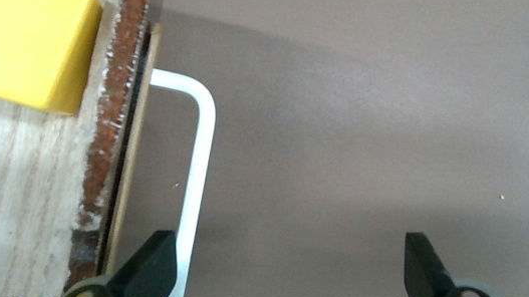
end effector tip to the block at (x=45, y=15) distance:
13 centimetres.
